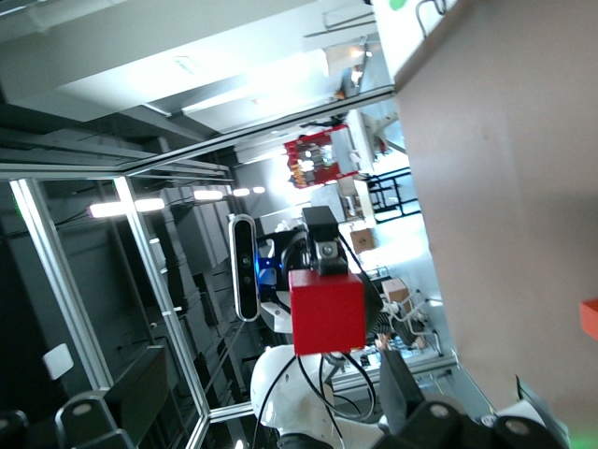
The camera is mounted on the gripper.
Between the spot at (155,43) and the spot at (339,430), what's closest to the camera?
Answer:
the spot at (339,430)
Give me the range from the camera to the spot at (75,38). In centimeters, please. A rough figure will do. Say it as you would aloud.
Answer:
two hundred sixty-five centimetres
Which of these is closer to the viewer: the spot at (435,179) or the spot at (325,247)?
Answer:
the spot at (325,247)
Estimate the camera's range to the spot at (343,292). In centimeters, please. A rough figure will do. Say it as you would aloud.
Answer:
thirty centimetres
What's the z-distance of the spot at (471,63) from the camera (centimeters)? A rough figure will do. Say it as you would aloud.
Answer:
seventy-eight centimetres
